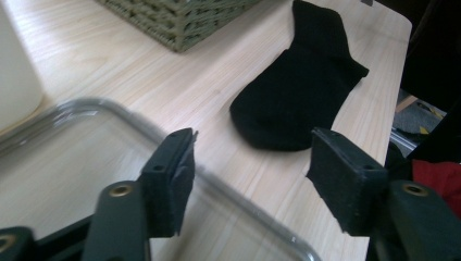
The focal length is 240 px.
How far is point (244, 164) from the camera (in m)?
0.167
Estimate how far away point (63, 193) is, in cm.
12.9
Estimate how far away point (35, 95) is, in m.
0.143
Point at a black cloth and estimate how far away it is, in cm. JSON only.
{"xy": [288, 102], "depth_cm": 20.1}
